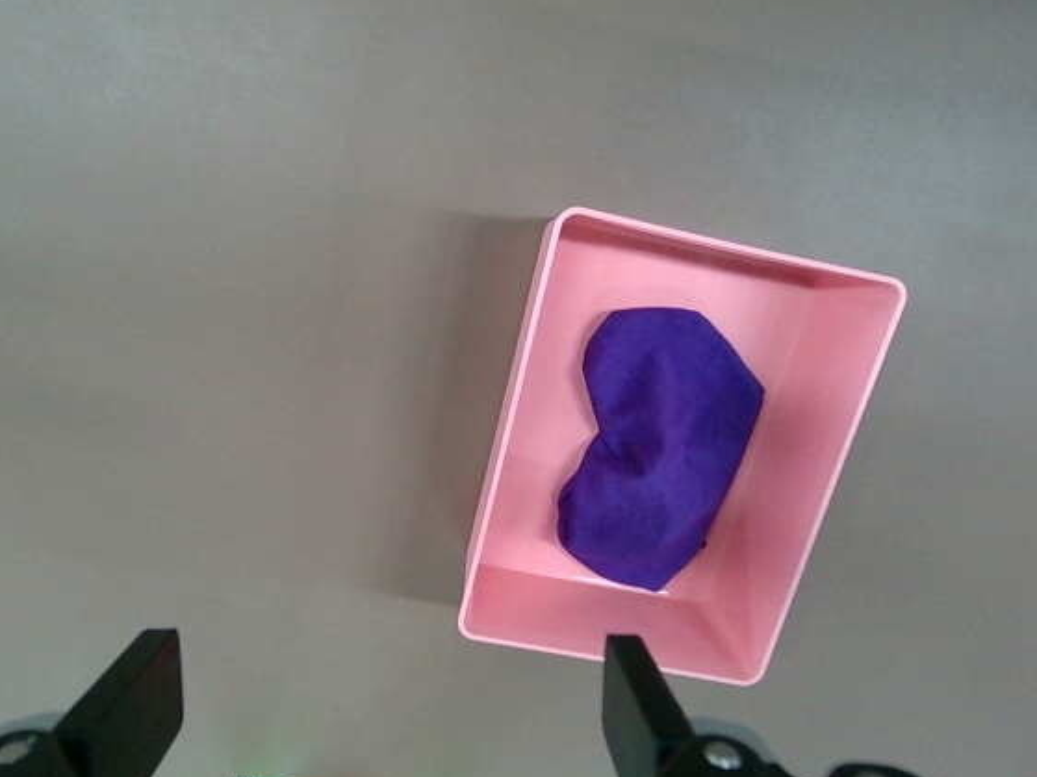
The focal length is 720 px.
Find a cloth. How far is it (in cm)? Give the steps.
Position in the image: (657, 442)
Edge pixels: (627, 585), (688, 310)
Span in the image = sqrt((688 - 627)^2 + (585 - 310)^2) = 282 px
Physical span ≈ 23.7 cm
Distance = focal length * physical span / span in the image = 720 * 23.7 / 282 = 60.5 cm
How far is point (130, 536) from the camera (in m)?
0.615
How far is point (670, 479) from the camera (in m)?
0.568
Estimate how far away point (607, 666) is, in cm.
14.2
